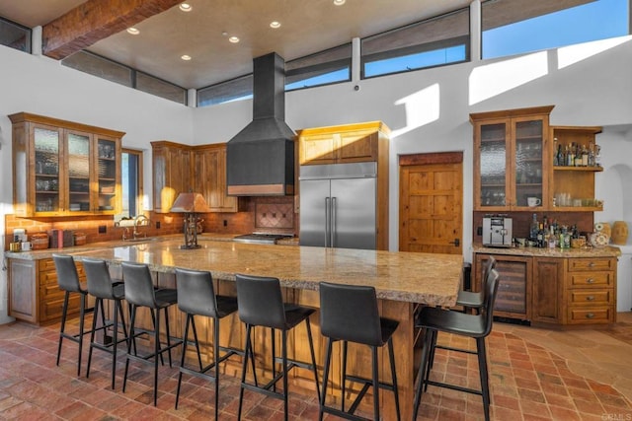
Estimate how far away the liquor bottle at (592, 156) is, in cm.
417.6
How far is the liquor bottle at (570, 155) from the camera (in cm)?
418.4
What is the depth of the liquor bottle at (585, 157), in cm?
415.2
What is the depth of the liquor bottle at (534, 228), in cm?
434.8
